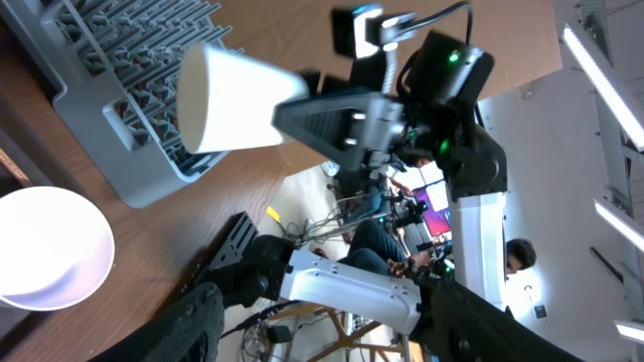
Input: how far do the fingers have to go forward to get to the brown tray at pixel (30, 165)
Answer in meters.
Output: 0.256
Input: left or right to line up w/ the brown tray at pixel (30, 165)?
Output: left
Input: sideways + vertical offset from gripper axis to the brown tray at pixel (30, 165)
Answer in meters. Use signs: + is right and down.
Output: -0.323, 0.069
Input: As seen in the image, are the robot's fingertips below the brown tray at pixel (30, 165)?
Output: yes
